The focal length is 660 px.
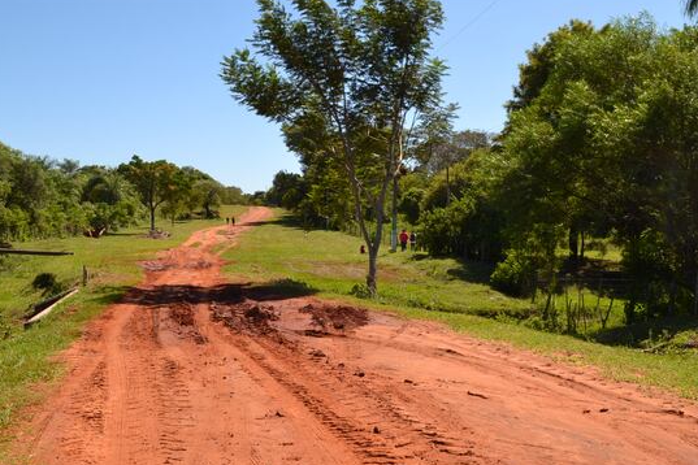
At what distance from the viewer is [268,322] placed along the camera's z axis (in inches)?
580

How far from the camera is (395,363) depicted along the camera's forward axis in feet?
36.0

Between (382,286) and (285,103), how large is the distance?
7488 mm

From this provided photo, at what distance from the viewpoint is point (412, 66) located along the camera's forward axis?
20487 mm

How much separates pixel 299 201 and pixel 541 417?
58.3 m

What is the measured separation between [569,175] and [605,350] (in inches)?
285

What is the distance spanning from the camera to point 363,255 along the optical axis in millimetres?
35835

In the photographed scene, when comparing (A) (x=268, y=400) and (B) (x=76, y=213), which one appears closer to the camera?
(A) (x=268, y=400)

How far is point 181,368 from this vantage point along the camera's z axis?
10.5m

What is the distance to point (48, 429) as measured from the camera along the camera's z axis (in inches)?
294

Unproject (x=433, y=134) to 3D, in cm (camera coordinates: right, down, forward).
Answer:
(282, -330, 2218)

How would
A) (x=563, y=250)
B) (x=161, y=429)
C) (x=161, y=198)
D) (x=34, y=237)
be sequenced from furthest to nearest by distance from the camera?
1. (x=161, y=198)
2. (x=34, y=237)
3. (x=563, y=250)
4. (x=161, y=429)

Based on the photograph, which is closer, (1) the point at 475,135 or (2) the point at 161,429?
(2) the point at 161,429

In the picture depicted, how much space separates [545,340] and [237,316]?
6947 mm

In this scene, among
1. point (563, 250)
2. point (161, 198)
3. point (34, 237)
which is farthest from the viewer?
point (161, 198)

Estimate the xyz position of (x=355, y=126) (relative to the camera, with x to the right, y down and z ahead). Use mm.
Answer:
(202, -3463, 21487)

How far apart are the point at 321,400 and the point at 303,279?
1642 centimetres

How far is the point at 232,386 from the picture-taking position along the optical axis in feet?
30.8

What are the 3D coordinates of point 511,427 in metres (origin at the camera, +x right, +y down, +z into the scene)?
(1.88, 2.27, 7.69)

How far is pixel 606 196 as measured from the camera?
1945 centimetres

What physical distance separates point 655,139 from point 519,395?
10017 mm

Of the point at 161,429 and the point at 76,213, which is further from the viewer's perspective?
the point at 76,213

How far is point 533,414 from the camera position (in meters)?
8.30
